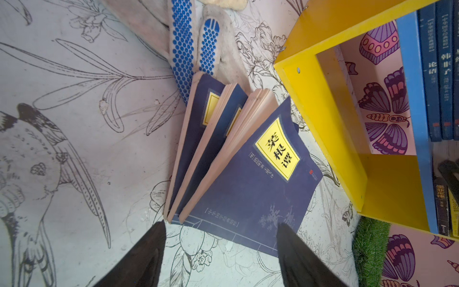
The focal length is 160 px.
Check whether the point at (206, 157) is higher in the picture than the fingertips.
Yes.

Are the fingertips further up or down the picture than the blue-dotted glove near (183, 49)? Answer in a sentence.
In the picture, the fingertips appear further down.

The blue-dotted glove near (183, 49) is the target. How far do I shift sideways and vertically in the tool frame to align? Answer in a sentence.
The sideways and vertical offset from the gripper's axis to the blue-dotted glove near (183, 49) is 3.2 centimetres to the left and 9.1 centimetres up.

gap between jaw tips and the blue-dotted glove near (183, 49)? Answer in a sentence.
From the end effector fingertips to the blue-dotted glove near (183, 49) it is 14.4 centimetres.

